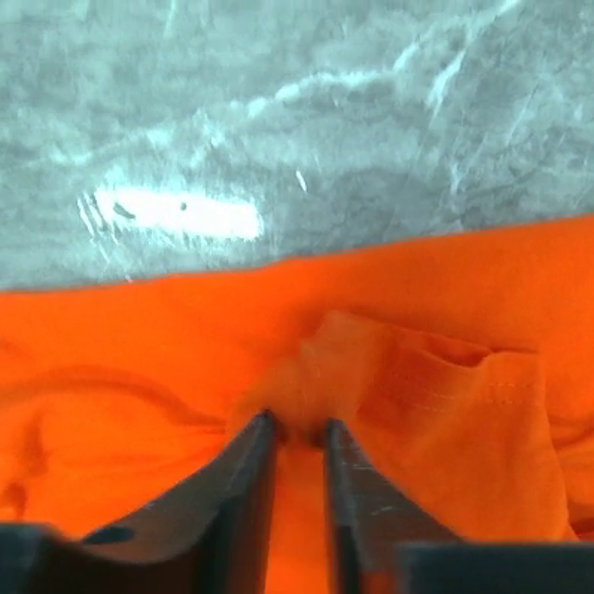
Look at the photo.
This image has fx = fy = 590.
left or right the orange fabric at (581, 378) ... Right
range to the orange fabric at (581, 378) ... 215 millimeters
